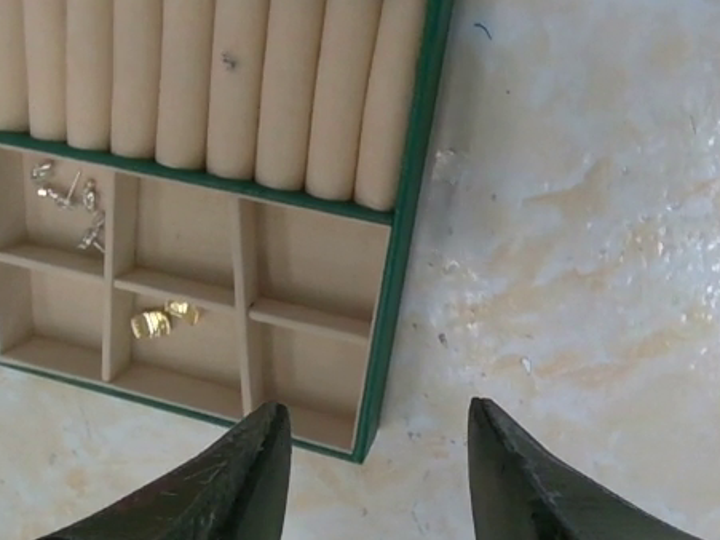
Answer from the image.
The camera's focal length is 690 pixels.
[INFO] viewer distance to the point at (438, 91) (centimeters): 22
[INFO] less depth (the point at (506, 433) vs the point at (280, 256)): point at (506, 433)
[INFO] the point at (261, 205) → the point at (280, 256) length (centimeters): 2
[INFO] the point at (261, 205) vs the point at (259, 512) closest: point at (259, 512)
[INFO] the point at (2, 253) distance from viewpoint (centimeters): 25
[INFO] est. distance the point at (506, 433) to the point at (2, 253) (centimeters): 21
[INFO] camera range to the point at (110, 425) (centimeters): 29
